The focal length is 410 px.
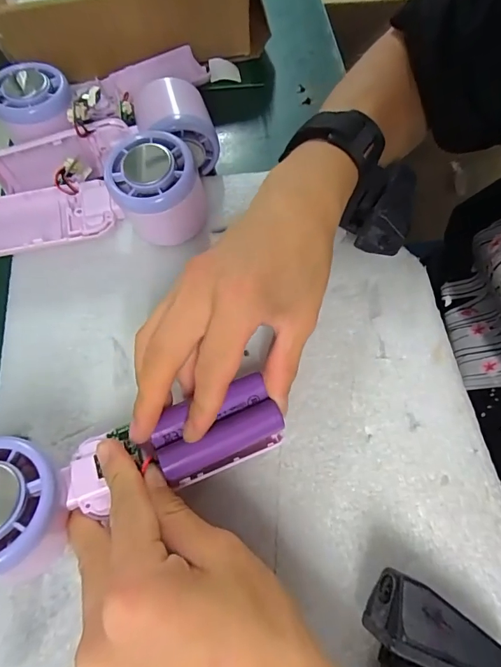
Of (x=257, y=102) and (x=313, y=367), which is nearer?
(x=313, y=367)

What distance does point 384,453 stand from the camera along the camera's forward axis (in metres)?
0.24

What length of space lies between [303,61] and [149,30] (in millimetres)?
139

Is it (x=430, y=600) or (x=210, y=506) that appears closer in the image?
(x=430, y=600)

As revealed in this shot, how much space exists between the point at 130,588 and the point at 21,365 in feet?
0.55

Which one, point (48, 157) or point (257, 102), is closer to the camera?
point (48, 157)

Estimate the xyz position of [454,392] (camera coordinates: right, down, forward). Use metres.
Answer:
(0.124, 0.035, 0.248)

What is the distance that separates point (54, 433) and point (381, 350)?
0.20 m

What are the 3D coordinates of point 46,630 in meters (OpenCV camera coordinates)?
(-0.099, 0.145, 0.217)

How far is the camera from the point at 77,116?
0.27 metres

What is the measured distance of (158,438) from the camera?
21.9 cm

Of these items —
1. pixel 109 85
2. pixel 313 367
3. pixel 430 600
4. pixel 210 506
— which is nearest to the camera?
pixel 430 600

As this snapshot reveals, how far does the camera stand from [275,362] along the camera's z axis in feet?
0.73

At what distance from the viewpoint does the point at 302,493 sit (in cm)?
23.5

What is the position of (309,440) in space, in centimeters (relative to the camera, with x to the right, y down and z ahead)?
(3.5, 6.2, 24.5)

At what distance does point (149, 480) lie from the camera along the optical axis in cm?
20.2

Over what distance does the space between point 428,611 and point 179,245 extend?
0.811 feet

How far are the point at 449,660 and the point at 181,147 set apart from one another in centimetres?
28.9

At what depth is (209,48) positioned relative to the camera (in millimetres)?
366

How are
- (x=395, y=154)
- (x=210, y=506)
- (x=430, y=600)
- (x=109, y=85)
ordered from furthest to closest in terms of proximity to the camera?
(x=109, y=85), (x=395, y=154), (x=210, y=506), (x=430, y=600)

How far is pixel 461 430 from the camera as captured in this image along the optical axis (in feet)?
0.79

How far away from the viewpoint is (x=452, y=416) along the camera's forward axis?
24.4 centimetres

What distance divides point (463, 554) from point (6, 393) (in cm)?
27.3
